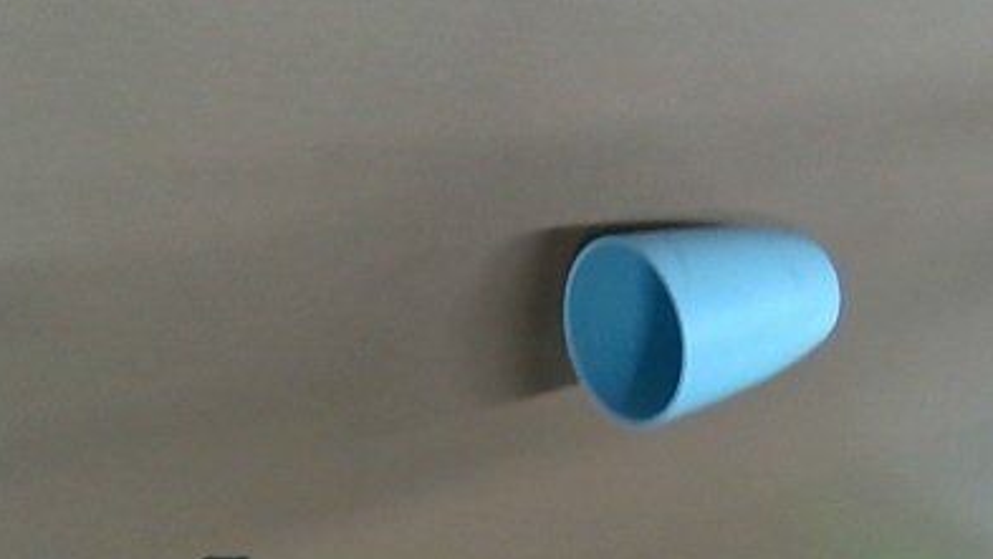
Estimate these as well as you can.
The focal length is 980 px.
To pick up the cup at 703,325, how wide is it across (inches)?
2.8 in, roughly.
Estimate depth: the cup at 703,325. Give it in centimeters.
Depth: 36.7 cm.
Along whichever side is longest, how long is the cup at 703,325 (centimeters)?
About 12.0 cm, I think.
